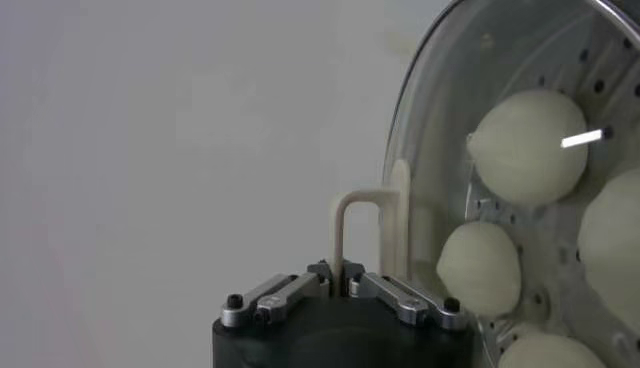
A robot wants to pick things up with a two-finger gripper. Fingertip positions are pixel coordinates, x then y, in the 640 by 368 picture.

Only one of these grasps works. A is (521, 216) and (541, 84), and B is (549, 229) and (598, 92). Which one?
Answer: A

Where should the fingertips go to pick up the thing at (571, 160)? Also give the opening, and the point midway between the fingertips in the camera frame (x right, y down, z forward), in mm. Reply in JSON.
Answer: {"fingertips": [[524, 214], [530, 89]], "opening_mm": 86, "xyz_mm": [142, -22, 224]}

